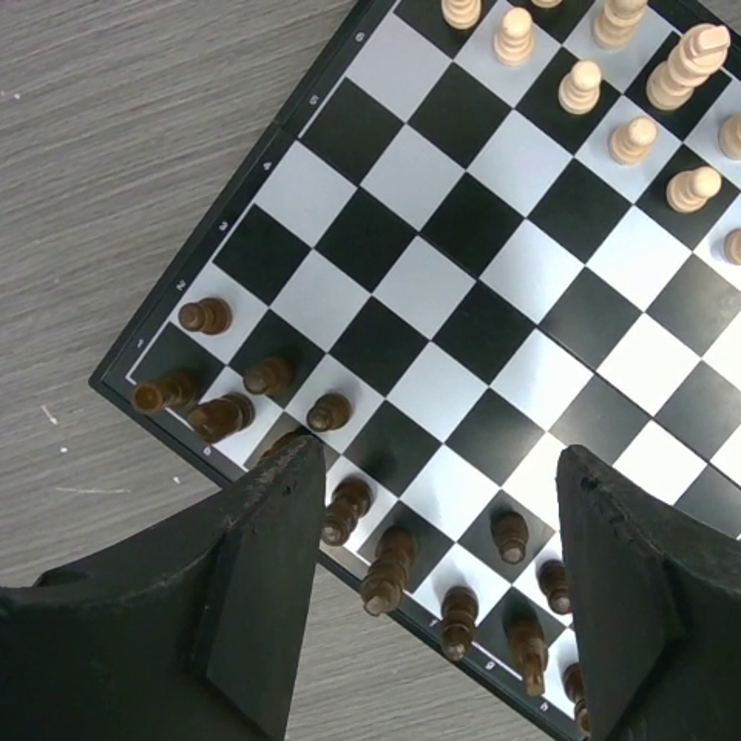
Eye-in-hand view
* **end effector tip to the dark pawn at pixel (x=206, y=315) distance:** 15.5 cm.
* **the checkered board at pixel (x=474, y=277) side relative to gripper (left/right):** Right.
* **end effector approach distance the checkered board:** 12.9 cm.
